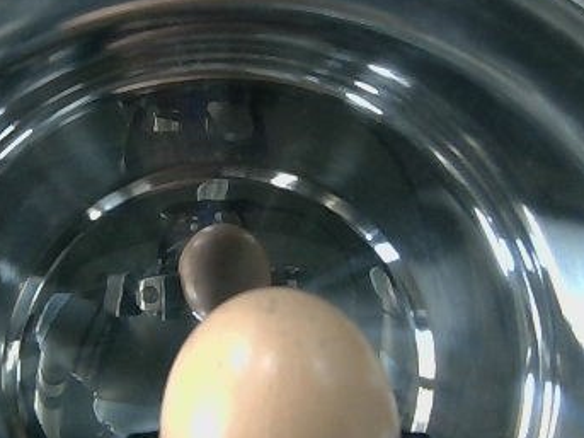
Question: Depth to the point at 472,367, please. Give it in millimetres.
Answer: Approx. 247 millimetres

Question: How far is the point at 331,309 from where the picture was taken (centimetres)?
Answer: Approx. 15.5 centimetres

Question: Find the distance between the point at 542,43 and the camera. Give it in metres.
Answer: Approx. 0.162 metres

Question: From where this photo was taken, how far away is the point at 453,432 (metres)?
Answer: Approx. 0.249 metres

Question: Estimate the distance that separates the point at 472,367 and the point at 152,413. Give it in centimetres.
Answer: Approx. 9.9 centimetres

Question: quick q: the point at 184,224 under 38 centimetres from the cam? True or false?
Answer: True

